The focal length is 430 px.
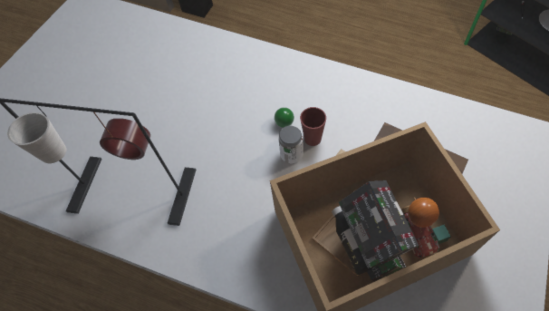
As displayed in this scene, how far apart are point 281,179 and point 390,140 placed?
0.275 metres

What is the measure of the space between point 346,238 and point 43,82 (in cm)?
103.6

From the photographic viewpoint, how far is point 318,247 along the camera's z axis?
40.34 inches

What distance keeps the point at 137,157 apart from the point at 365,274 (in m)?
0.584

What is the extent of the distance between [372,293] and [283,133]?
1.471 feet

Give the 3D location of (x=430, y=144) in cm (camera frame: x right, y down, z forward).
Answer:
(37.2, -2.6, 98.2)

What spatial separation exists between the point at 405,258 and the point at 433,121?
423 millimetres

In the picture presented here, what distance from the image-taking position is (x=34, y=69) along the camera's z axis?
138.3cm

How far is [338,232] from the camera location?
2.988 feet

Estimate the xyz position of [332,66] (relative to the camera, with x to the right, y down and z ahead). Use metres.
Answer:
(0.181, -0.277, 1.319)

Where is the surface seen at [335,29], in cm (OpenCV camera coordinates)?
(34.4, -70.3, 236.4)

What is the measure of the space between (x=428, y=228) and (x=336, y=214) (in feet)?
0.743

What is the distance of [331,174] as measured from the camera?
3.300 ft

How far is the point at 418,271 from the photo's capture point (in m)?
0.855

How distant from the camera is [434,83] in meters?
2.128

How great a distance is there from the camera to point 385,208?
0.820m

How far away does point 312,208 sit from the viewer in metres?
1.078

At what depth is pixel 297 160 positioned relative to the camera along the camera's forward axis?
3.750ft
